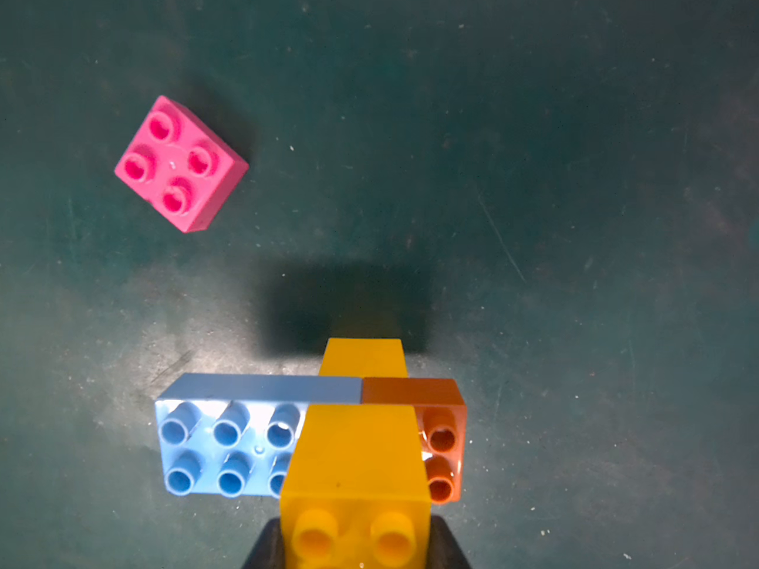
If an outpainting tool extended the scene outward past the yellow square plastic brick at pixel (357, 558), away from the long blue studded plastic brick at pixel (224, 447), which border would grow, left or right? right
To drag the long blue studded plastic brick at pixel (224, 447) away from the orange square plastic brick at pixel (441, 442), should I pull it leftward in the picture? yes
